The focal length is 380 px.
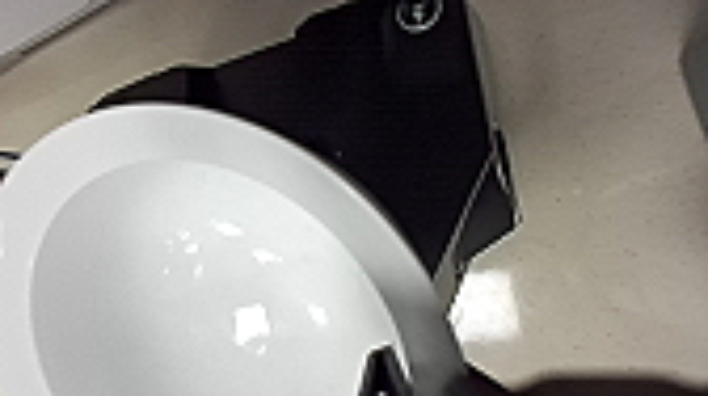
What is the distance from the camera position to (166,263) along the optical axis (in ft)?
0.549

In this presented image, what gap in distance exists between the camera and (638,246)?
23.71 inches

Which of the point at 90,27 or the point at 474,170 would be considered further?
the point at 90,27

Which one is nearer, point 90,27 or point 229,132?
point 229,132

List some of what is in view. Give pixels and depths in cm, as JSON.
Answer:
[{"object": "white bowl", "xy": [200, 275], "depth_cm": 16.9}]

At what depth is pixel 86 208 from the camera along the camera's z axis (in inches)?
6.17

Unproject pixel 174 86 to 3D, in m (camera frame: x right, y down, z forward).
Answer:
(-0.281, -0.175, 0.599)

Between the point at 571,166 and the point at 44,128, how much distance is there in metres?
1.361

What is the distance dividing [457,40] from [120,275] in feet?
1.314

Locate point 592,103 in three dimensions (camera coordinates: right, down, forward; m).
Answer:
(0.396, -0.157, 0.632)

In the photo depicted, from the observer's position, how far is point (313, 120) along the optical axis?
48.5 cm

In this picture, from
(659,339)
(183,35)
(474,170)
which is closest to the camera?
(474,170)

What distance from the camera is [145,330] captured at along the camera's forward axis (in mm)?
166

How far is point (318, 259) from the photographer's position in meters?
0.172

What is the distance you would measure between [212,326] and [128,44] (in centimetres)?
111.0

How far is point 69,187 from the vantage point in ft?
0.504

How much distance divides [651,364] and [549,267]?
0.201 m

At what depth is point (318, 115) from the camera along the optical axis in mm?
483
